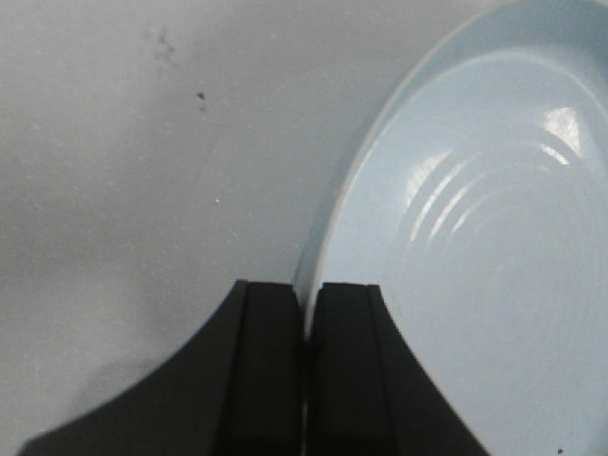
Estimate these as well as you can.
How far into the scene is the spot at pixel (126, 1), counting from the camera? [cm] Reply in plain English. Approximately 14.8 centimeters.
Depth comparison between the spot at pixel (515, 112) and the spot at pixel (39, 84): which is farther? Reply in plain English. The spot at pixel (515, 112) is the farther one.
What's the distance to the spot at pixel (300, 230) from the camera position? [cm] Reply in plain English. It's about 17.5 centimeters away.
